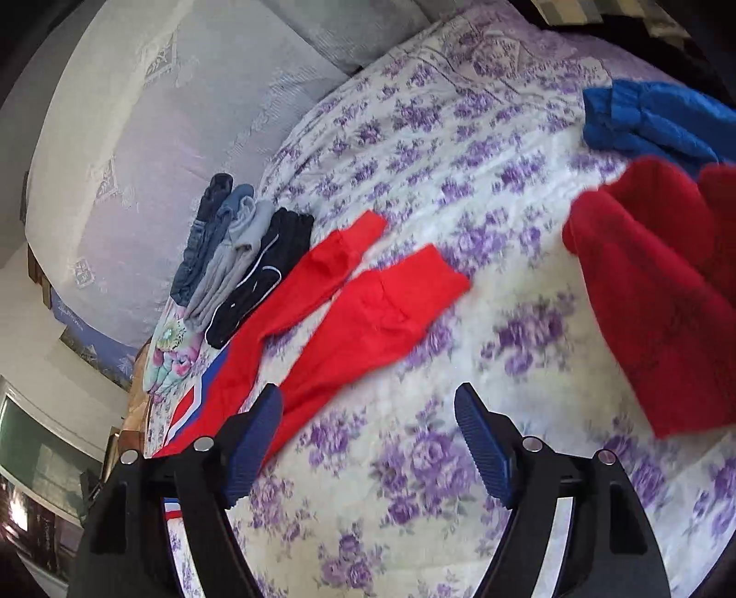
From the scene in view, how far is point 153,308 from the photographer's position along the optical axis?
95.4 cm

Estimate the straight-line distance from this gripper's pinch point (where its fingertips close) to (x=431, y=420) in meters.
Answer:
0.060

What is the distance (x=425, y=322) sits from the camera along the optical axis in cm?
20.7

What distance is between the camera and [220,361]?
449mm

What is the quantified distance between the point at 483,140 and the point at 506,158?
77 mm

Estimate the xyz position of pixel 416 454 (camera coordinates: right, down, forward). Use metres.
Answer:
(0.029, 0.087, 0.159)

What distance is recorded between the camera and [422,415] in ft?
0.567

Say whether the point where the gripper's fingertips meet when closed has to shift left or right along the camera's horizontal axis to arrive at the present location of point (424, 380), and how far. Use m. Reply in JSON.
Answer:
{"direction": "right", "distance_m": 0.036}

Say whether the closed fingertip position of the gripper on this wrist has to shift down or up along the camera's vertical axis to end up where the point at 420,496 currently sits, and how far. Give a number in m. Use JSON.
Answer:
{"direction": "down", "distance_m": 0.070}

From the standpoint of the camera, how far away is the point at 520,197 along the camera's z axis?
0.207 m

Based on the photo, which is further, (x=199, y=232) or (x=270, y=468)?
(x=199, y=232)

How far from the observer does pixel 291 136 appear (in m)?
0.561

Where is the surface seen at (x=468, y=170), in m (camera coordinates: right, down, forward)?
(0.111, -0.162, 0.279)

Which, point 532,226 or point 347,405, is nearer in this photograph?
point 532,226

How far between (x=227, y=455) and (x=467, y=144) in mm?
403

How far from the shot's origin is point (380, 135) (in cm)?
46.1

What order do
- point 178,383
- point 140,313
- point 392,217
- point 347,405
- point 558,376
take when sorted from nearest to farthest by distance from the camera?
point 558,376 → point 347,405 → point 392,217 → point 178,383 → point 140,313

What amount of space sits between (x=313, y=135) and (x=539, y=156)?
508 mm

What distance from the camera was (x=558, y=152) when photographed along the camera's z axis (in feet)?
0.639

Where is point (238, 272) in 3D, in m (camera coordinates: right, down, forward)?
(-0.216, -0.069, 0.426)

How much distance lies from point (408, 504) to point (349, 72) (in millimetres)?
754

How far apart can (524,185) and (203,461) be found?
11.23 inches

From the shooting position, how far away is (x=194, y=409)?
1.494 feet

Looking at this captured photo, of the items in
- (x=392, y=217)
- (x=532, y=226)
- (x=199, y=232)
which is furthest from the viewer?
(x=199, y=232)

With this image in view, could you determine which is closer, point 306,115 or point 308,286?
point 308,286

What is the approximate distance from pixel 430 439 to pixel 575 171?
0.245 m

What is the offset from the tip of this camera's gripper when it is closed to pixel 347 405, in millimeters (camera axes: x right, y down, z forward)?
(-19, 37, 92)
